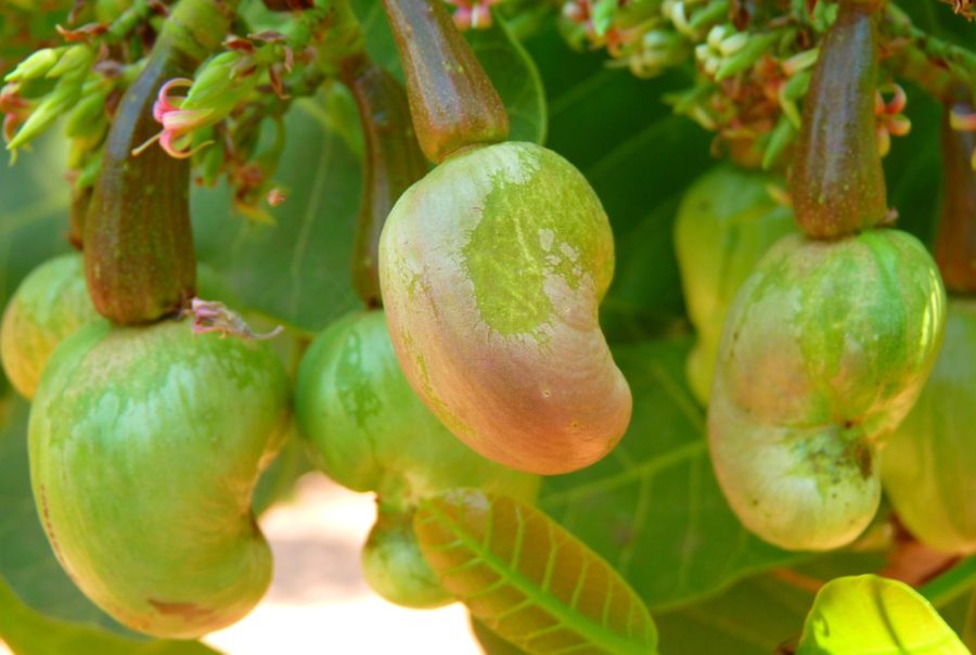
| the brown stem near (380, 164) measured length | 2.8 centimetres |
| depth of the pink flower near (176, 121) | 21.9 centimetres |
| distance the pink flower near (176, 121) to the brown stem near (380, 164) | 3.1 centimetres |
